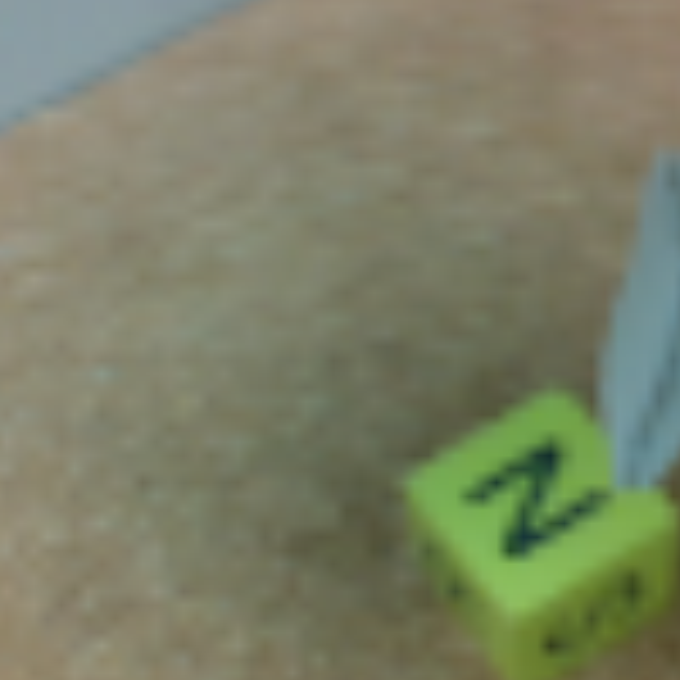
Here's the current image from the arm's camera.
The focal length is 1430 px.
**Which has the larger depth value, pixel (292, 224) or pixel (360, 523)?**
Pixel (292, 224).

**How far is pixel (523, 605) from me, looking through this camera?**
23.4 centimeters.

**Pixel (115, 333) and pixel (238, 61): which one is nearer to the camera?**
Pixel (115, 333).

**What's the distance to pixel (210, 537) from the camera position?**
29.0 centimeters.

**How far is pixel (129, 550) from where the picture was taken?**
29.0 centimeters.

